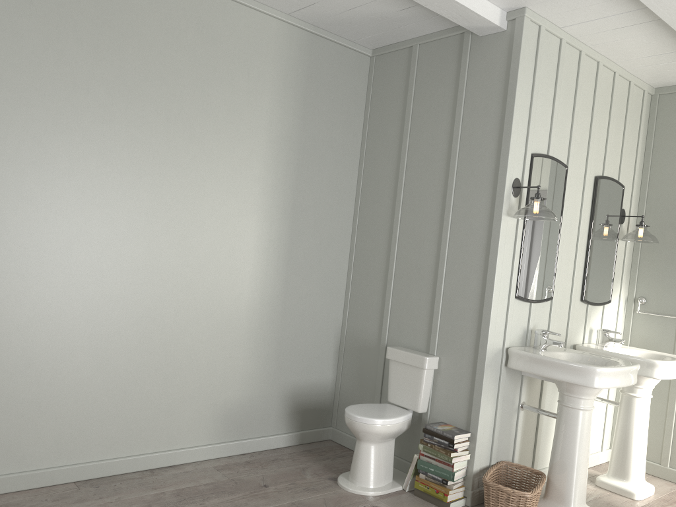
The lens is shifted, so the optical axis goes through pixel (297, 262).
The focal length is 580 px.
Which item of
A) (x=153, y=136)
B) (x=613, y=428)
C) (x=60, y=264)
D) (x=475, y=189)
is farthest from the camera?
(x=613, y=428)

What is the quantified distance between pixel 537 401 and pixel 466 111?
184 cm

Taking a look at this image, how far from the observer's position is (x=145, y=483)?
312cm

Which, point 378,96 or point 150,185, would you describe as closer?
point 150,185

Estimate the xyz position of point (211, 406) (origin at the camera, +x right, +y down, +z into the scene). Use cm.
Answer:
(-52, 88, 354)

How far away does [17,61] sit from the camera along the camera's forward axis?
2.72 m

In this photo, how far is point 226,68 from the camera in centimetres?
341

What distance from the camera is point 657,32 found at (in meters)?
3.34

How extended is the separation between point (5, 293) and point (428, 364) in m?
2.29

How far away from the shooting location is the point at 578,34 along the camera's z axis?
3478 millimetres

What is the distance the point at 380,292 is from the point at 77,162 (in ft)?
6.72

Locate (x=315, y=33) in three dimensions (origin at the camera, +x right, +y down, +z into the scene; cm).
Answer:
(12, -149, 378)

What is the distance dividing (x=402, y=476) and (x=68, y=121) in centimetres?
275

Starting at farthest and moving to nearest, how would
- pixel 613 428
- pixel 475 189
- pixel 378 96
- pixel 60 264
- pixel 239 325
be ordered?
1. pixel 613 428
2. pixel 378 96
3. pixel 239 325
4. pixel 475 189
5. pixel 60 264

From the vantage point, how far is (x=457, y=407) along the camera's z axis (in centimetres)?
337

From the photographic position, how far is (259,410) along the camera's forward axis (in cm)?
377

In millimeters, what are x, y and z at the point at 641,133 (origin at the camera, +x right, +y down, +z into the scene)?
(2490, -933, 4220)

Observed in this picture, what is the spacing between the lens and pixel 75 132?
2914 millimetres

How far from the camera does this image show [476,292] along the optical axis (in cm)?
333

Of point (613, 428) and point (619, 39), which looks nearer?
point (619, 39)

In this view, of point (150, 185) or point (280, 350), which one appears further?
point (280, 350)

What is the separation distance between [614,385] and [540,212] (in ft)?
3.18

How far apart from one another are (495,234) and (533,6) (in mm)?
1253
